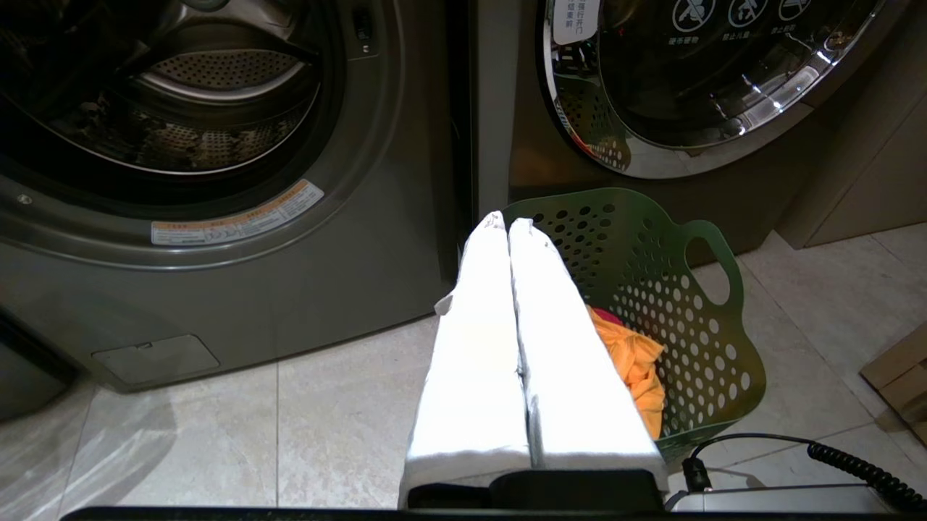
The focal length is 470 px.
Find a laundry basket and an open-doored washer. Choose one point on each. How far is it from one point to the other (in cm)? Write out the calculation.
Laundry basket: pixel (619, 239), depth ~ 81.6 cm
Open-doored washer: pixel (227, 201), depth ~ 66.3 cm
Offset in the image plane ~ 60.8 cm
Depth offset = 81.6 - 66.3 = 15.3 cm
Total distance = sqrt(offset in the image plane**2 + depth offset**2) = sqrt(60.8**2 + 15.3**2) = 62.7 cm
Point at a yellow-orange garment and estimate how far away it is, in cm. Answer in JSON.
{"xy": [635, 352], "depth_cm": 73.5}
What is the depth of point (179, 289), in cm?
70.4
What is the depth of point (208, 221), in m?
0.671
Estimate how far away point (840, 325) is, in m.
0.932
